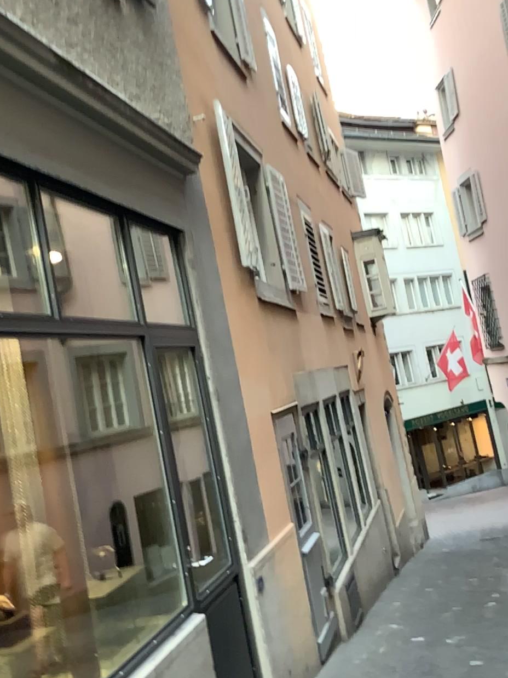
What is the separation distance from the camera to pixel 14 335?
3294mm

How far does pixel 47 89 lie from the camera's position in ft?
13.0

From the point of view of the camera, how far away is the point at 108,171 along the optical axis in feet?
15.1

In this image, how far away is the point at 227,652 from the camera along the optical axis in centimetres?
484

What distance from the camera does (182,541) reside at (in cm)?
475

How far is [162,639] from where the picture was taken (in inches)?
163

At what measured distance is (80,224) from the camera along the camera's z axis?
4.53 meters
